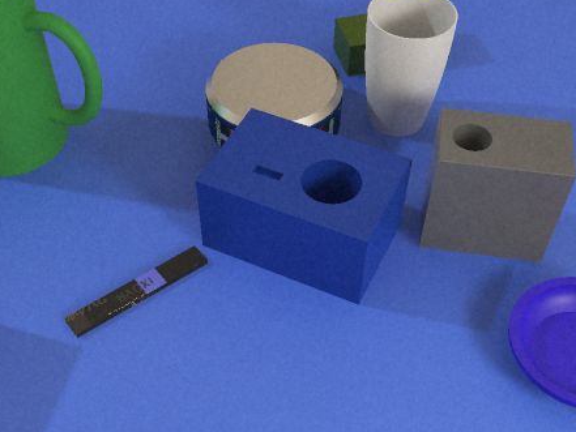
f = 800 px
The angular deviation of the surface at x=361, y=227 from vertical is 90 deg.
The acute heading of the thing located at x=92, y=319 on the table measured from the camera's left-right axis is 38 deg.
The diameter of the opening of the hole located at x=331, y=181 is 1.3 in.
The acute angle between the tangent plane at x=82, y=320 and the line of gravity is 89 deg.
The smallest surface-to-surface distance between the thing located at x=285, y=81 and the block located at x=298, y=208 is 0.2 in.
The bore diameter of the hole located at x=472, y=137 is 0.8 in.
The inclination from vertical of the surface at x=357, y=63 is 0 deg.
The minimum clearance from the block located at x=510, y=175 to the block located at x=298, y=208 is 0.5 in.
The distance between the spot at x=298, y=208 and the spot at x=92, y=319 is 4.9 in.
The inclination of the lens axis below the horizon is 48 deg.
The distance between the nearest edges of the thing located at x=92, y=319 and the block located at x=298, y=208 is 0.2 in.
